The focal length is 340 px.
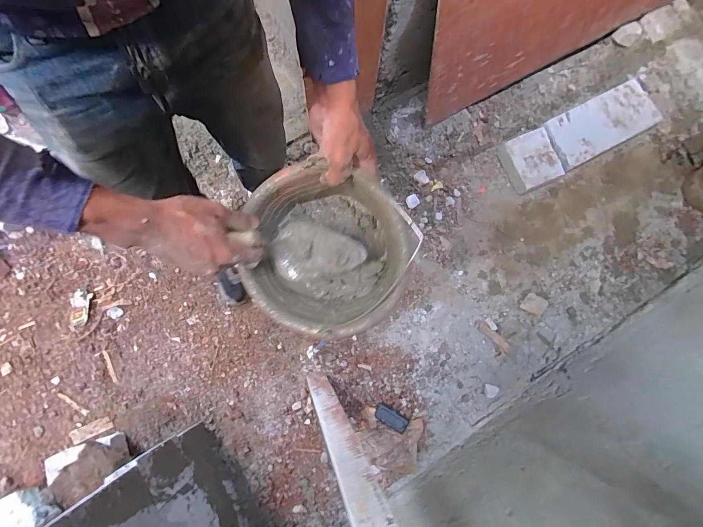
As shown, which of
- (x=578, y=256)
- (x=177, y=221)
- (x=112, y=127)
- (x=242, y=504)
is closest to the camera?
(x=177, y=221)

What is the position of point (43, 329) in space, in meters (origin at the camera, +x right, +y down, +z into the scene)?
(-0.972, 0.209, 1.077)

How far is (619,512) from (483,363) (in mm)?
557

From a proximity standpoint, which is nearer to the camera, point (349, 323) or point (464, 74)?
point (349, 323)

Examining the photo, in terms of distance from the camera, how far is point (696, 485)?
526 millimetres

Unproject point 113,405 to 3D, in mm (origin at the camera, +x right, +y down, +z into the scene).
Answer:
(-729, 435, 1046)

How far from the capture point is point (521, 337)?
3.665 ft

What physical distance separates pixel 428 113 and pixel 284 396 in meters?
1.057

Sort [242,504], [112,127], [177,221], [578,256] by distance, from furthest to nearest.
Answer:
[578,256] → [242,504] → [112,127] → [177,221]

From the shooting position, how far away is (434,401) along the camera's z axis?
1.075 meters

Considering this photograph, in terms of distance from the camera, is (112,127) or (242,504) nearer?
(112,127)

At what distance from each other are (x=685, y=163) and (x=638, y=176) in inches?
6.42

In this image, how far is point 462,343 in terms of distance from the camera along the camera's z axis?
113.4 centimetres

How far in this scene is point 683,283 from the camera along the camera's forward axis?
1.070m

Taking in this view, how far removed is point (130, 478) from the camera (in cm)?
69.3

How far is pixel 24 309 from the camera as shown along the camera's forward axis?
1082mm

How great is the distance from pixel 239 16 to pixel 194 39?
7.7cm

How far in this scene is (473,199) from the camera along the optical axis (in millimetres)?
1241

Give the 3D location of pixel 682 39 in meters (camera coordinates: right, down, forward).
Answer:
(1.211, -0.819, 1.248)

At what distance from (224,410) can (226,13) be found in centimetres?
101.7

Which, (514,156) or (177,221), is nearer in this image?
(177,221)

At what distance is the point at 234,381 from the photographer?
106.1 centimetres

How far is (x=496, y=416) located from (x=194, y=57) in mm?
1137
